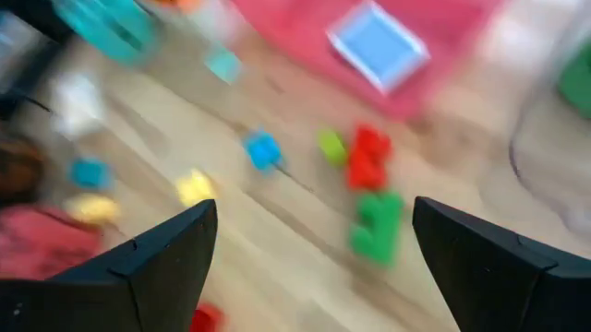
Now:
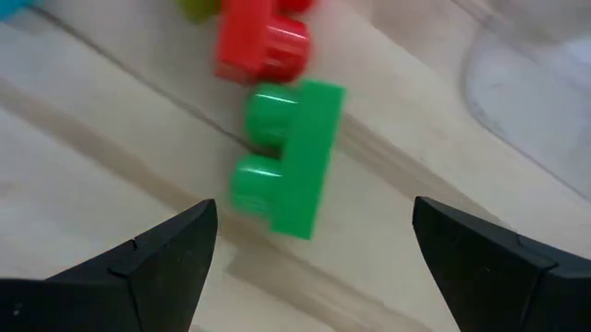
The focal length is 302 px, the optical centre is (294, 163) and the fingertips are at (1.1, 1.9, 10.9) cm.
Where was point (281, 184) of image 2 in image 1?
[373, 240]
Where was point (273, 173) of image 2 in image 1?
[370, 235]
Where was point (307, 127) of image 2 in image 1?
[384, 212]
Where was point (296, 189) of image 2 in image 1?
[380, 241]
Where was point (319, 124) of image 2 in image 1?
[390, 210]
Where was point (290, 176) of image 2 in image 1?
[377, 235]
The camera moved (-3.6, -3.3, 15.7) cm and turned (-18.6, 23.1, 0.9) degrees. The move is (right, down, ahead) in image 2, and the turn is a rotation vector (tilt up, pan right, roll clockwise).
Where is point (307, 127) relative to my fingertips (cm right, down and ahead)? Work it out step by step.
Match in image 1: (384, 212)
Lens distortion: small
Corrected for the turn = (384, 212) rotated by (18.6, -23.1, -0.9) degrees = (259, 111)
Parallax in x = 259 - 307 = -48 px
Pixels from centre = 259 - 294 = -35 px
Depth = (focal length * move right - pixels from centre * move ahead) / parallax = (302 * (-3.6) - (-35) * 15.7) / (-48) = (-1087.2 - (-549.5)) / (-48) = -537.7 / (-48) = 11.2 cm
Right of the camera = (x - centre x) * depth / focal length = (307 - 294) * 11.2 / 302 = 0.5 cm
Down from the camera = (y - centre y) * depth / focal length = (127 - 163) * 11.2 / 302 = -1.3 cm
Offset = (right, down, depth) - fingertips = (0.5, -1.3, 11.2) - (1.1, 1.9, 10.9) = (-0.6, -3.2, 0.3) cm
Between the fingers? no
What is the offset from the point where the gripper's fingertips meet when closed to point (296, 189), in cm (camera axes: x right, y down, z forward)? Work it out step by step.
Match in image 1: (380, 241)
Lens distortion: small
Corrected for the turn = (380, 241) rotated by (18.6, -23.1, -0.9) degrees = (255, 139)
Parallax in y = 139 - 189 = -50 px
Pixels from centre = 139 - 163 = -24 px
Depth = (focal length * move down - pixels from centre * move ahead) / parallax = (302 * (-3.3) - (-24) * 15.7) / (-50) = (-996.6 - (-376.8)) / (-50) = -619.8 / (-50) = 12.4 cm
Right of the camera = (x - centre x) * depth / focal length = (296 - 294) * 12.4 / 302 = 0.1 cm
Down from the camera = (y - centre y) * depth / focal length = (189 - 163) * 12.4 / 302 = 1.1 cm
Offset = (right, down, depth) - fingertips = (0.1, 1.1, 12.4) - (1.1, 1.9, 10.9) = (-1.0, -0.8, 1.5) cm
Between the fingers? no
